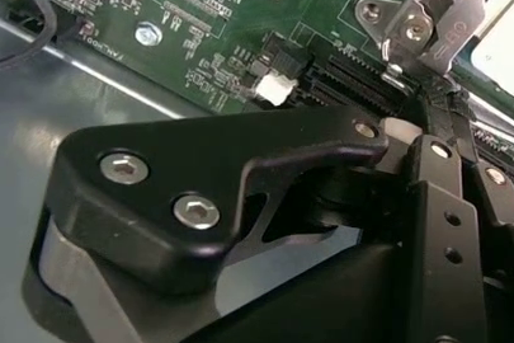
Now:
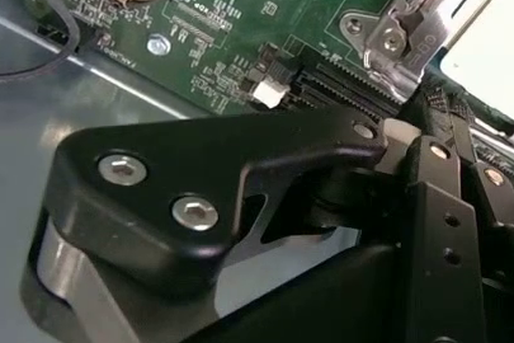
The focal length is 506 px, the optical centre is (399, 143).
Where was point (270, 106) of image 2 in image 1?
[276, 103]
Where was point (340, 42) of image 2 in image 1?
[356, 31]
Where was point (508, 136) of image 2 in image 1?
out of view
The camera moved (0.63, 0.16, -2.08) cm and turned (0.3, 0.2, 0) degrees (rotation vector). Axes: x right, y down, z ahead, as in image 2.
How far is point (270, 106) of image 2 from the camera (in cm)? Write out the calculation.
Same point in image 1: (276, 103)
Lens distortion: small
Without the rotation = (276, 103) rotated by (-0.3, -0.2, 0) degrees = (274, 106)
Disparity in x = 274 - 270 = 4 px, too small to triangulate
Depth ≈ 16.5 cm
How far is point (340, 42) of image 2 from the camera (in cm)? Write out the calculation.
Same point in image 1: (356, 31)
Lens distortion: small
Without the rotation = (356, 31) rotated by (-0.3, -0.2, 0) degrees = (354, 34)
Disparity in x = 354 - 340 = 14 px
Pixels from centre = 354 - 399 = -45 px
Depth = (focal length × move right - pixels from centre × move ahead) / disparity = (506 × 0.63 - (-45) × (-2.08)) / 14 = (318.78 - 93.6) / 14 = 225.18 / 14 = 16.1 cm
